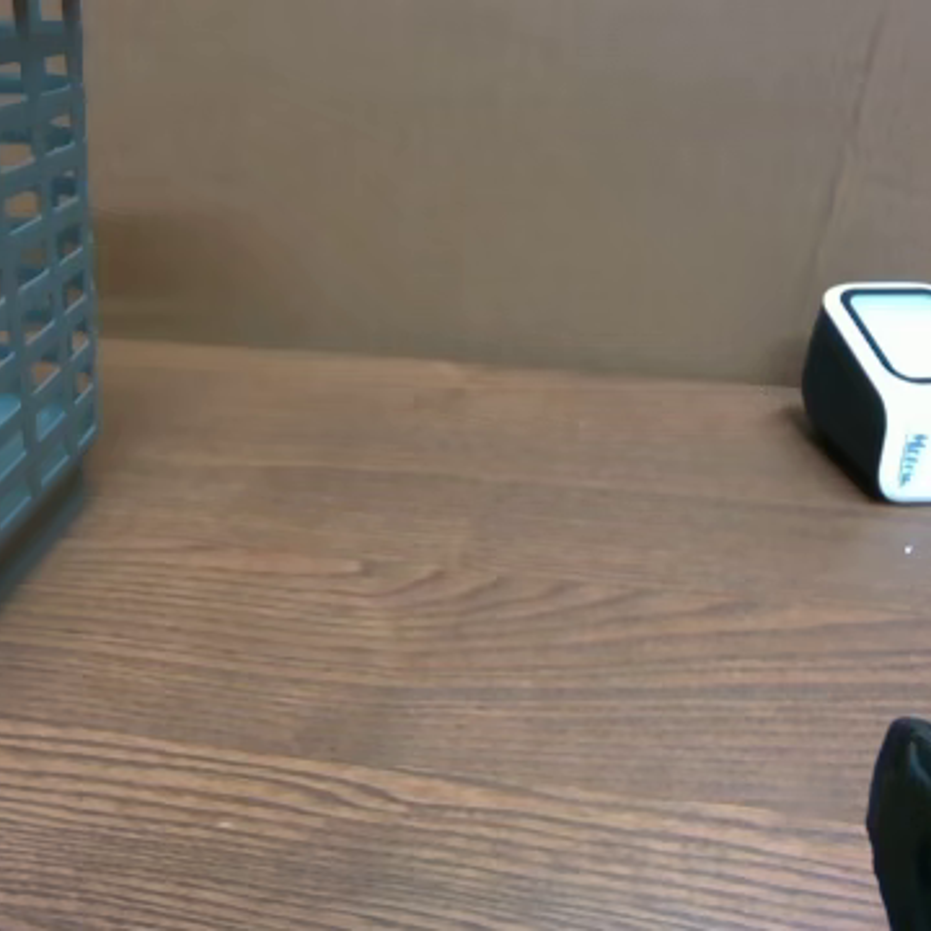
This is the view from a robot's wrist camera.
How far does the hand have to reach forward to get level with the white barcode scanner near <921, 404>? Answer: around 336 millimetres
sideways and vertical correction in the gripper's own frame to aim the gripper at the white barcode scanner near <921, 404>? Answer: 263 millimetres right; 90 millimetres down
